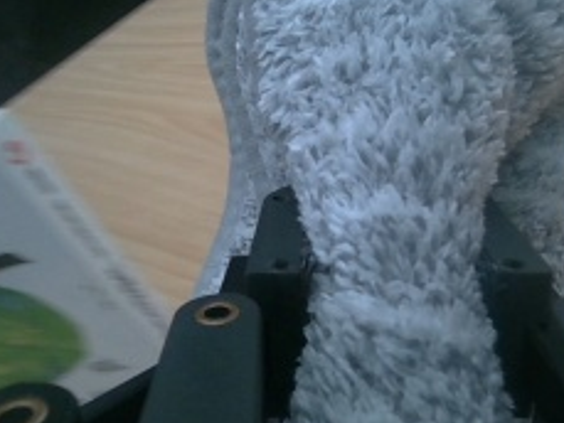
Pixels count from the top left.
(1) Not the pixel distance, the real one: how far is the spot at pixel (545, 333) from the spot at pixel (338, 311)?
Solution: 2.7 cm.
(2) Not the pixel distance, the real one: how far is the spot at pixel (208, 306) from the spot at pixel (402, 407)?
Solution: 2.8 cm.
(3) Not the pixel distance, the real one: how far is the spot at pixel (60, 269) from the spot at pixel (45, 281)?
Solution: 0.7 cm.
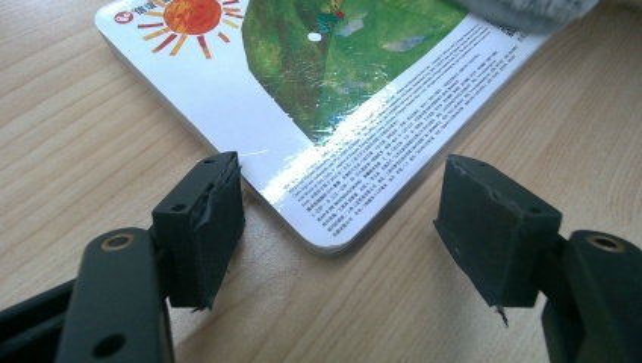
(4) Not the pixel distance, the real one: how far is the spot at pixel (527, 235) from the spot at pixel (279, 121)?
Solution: 7.9 cm.
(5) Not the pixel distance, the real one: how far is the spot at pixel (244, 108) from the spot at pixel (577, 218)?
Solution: 12.6 cm.
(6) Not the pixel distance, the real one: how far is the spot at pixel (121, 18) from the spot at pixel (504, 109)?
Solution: 15.7 cm.
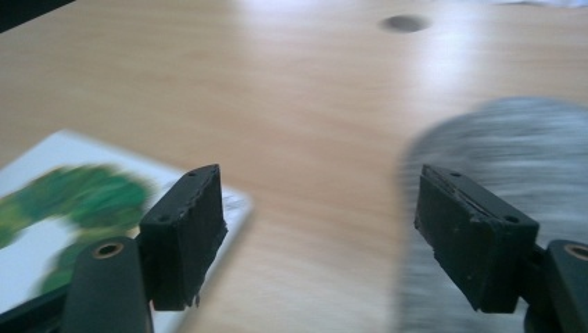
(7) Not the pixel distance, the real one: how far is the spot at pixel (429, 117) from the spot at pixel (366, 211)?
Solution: 10.7 cm.
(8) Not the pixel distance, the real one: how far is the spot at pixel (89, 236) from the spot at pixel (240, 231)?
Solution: 8.5 cm.
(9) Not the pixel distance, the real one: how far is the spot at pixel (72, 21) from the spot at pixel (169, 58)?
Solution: 24.6 cm.
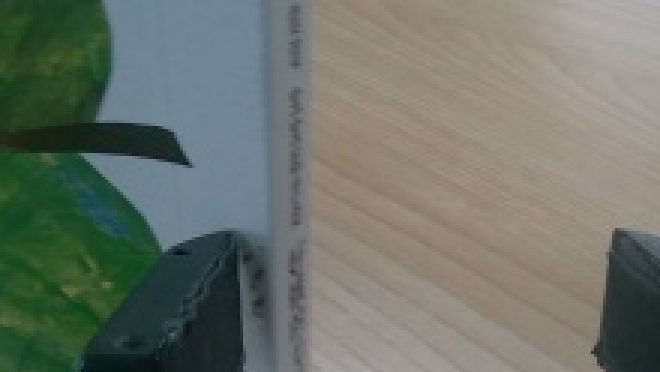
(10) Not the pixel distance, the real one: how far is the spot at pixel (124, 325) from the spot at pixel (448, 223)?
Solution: 15.0 cm.
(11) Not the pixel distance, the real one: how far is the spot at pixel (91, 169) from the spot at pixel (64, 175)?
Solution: 0.5 cm.
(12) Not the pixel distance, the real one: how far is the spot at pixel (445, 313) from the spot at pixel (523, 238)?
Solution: 3.7 cm.
